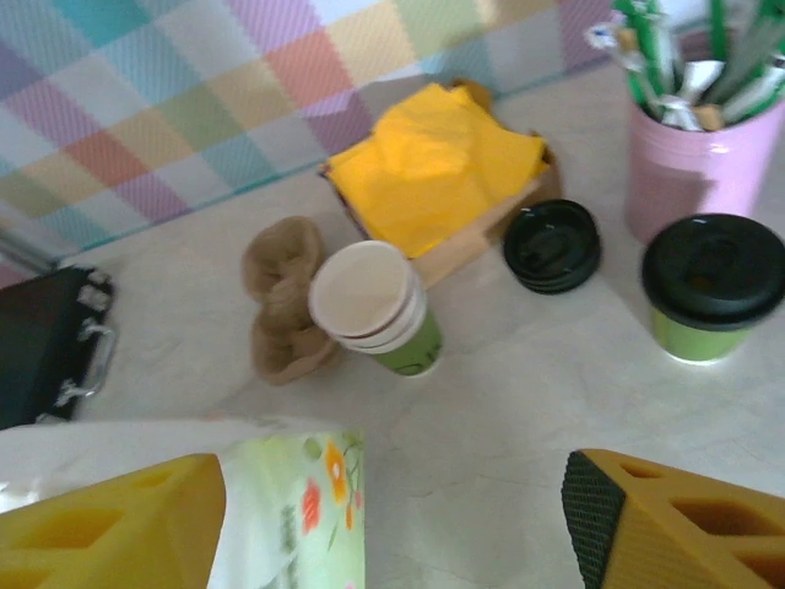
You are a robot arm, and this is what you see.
In image coordinates where x increases rightward, what sign, positive or negative, does the horizontal displacement from the pink straw cup to the loose black lid have?
Answer: negative
For a vector drawn from the takeout coffee to the loose black lid in image coordinates, does its horizontal component point left or right?
Answer: left
If a horizontal line swept up the image from its bottom edge, which would it touch first, the pink straw cup or the takeout coffee?
Answer: the takeout coffee
A robot must accept the correct claim about distance to the camera. Which does it accept: the takeout coffee is nearer or the loose black lid is nearer?
Answer: the takeout coffee is nearer
If this picture were rotated 90 degrees clockwise, which of the pink straw cup or the takeout coffee would be further left?
Answer: the takeout coffee
